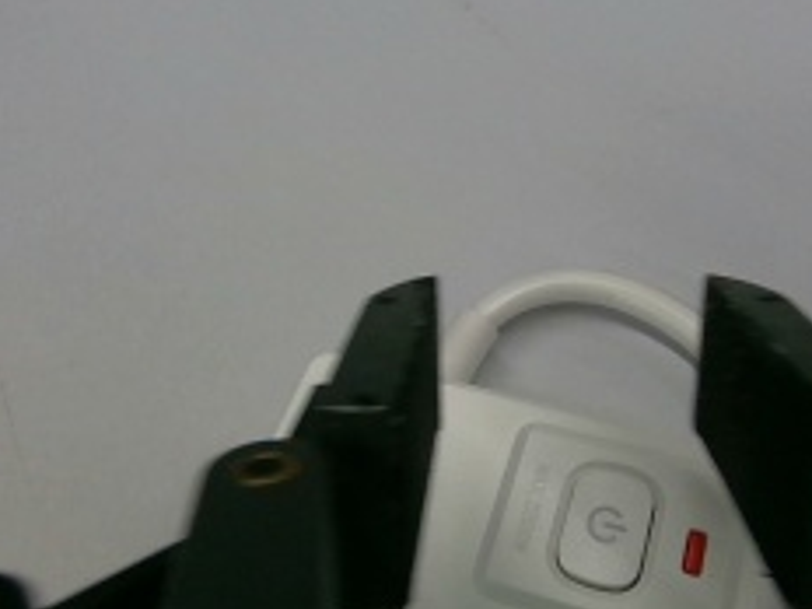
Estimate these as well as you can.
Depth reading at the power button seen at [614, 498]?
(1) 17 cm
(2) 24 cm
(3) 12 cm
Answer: 3
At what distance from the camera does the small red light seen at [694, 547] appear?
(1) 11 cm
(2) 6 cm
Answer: 1
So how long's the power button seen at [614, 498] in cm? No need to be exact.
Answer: 2 cm
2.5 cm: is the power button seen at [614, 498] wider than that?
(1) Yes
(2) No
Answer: 2
